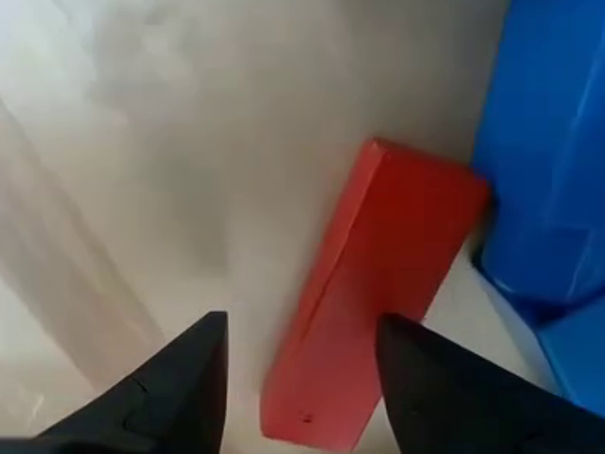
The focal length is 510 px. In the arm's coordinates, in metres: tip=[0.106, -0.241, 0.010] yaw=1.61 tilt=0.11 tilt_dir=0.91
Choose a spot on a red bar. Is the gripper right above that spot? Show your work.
Red bar: pixel (371, 288)
Spot straight below the gripper: (291, 316)
Offset right in the picture ≈ 0.016 m
Offset up in the picture ≈ 0.010 m
Picture right, in the arm's axes = (cos(yaw), sin(yaw)) = (cos(1.61), sin(1.61)) = (-0.039, 0.999)
Picture up, in the arm's axes = (-sin(yaw), cos(yaw)) = (-0.999, -0.039)
Move = offset right × picture right + offset up × picture up = 0.016 × (-0.039, 0.999) + 0.010 × (-0.999, -0.039) = (-0.011, 0.016) m
Target = tip + move = (0.106, -0.241) + (-0.011, 0.016) = (0.095, -0.225) m
Distance to move = √((-0.011)² + 0.016²) = 0.019 m
Lined up (within 0.02 m)? 0.019 < 0.02, so yes
